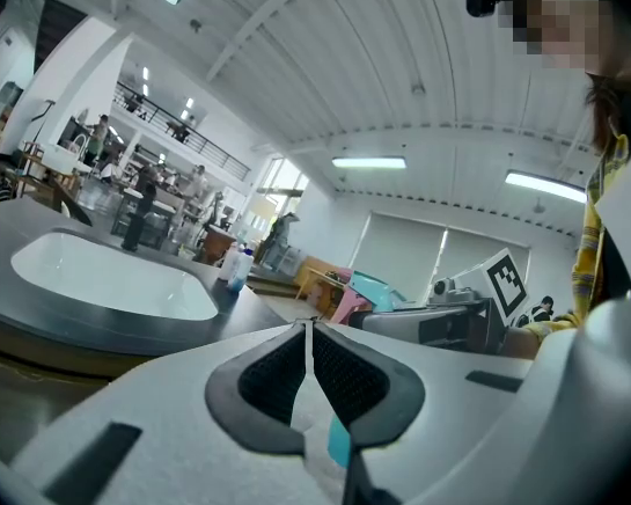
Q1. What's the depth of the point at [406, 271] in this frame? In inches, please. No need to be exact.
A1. 135 in.

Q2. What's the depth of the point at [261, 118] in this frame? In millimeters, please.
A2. 2428 mm.

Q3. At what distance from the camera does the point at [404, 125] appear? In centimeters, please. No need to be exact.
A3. 178 cm.

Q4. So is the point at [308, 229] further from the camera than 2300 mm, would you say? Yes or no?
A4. Yes.

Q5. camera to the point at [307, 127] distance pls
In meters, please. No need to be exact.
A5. 2.50 m.

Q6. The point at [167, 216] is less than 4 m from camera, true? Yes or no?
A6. Yes.

